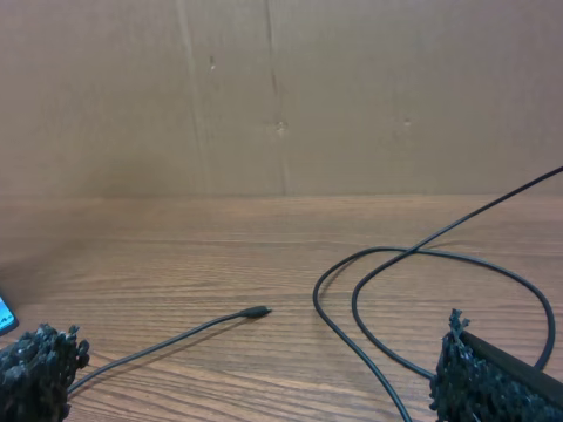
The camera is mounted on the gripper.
the spot at (45, 253) distance to camera: 22.1 inches.
distance camera to the spot at (182, 367): 13.2 inches.
depth at the spot at (185, 264): 19.3 inches.
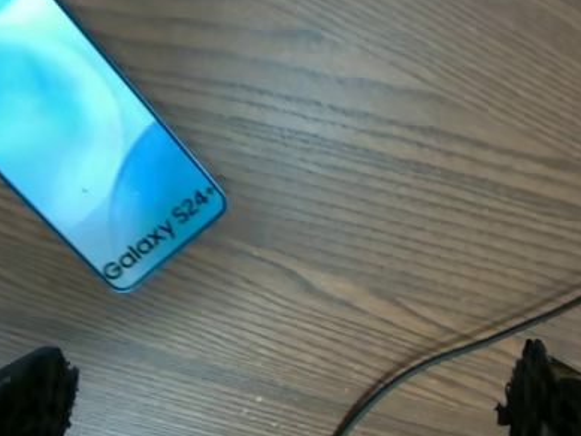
the spot at (157, 21) distance to camera: 9.4 inches.
distance camera to the spot at (327, 324): 11.4 inches.
depth at the spot at (120, 257): 9.7 inches.
